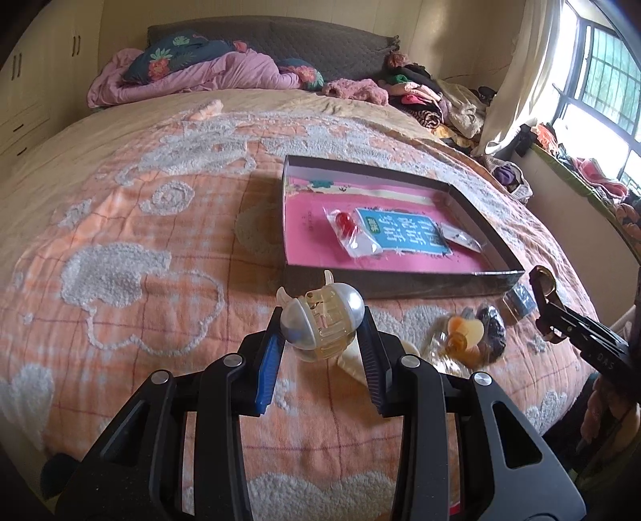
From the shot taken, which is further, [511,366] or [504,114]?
[504,114]

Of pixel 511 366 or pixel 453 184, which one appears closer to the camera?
pixel 511 366

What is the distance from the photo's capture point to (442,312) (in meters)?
0.23

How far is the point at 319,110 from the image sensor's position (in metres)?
0.86

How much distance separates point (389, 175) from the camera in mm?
379

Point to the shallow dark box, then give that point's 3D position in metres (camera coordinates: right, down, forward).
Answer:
(401, 281), at (0.070, 0.021, 0.204)

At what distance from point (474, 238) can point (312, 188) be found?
264 mm

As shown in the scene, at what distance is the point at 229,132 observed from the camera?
482 mm

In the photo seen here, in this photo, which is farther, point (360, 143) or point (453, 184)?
point (360, 143)

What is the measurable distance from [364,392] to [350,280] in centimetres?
8.9

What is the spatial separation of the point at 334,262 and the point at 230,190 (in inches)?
6.88

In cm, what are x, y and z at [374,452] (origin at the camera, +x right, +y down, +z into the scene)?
(3.9, 13.8, 13.1)

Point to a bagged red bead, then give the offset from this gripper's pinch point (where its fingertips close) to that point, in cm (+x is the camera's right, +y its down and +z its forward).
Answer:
[346,222], offset (2.8, -7.1, 13.2)

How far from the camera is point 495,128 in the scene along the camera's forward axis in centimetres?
125.7

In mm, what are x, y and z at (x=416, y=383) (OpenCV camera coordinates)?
(28, 37, 61)

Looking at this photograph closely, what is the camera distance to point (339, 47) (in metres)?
1.44

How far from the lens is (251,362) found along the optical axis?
0.243 ft

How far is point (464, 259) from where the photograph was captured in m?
0.29

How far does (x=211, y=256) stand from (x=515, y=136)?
213.7 cm
